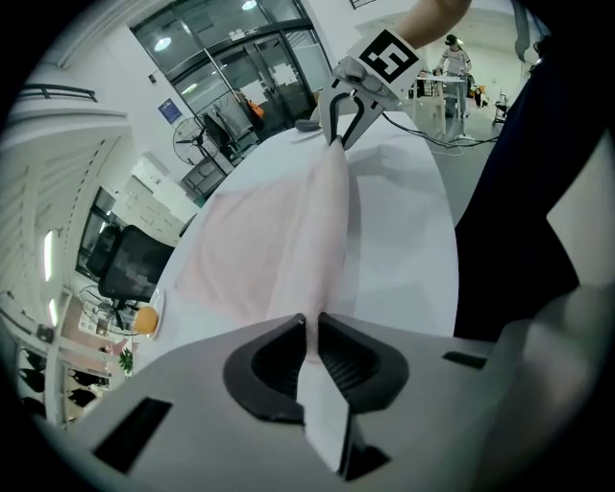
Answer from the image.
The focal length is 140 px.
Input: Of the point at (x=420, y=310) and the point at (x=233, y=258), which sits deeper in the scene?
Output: The point at (x=233, y=258) is further away.
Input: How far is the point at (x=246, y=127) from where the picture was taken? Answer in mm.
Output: 2523 mm from the camera.
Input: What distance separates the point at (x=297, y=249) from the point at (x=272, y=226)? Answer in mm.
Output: Roughly 79 mm in a straight line.
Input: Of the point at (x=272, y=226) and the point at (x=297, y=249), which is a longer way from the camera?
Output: The point at (x=272, y=226) is the more distant one.
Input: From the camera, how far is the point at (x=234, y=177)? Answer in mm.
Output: Its depth is about 481 mm.
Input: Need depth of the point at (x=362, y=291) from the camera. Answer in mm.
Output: About 144 mm from the camera.
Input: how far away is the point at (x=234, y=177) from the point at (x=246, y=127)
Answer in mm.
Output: Estimated: 3294 mm.
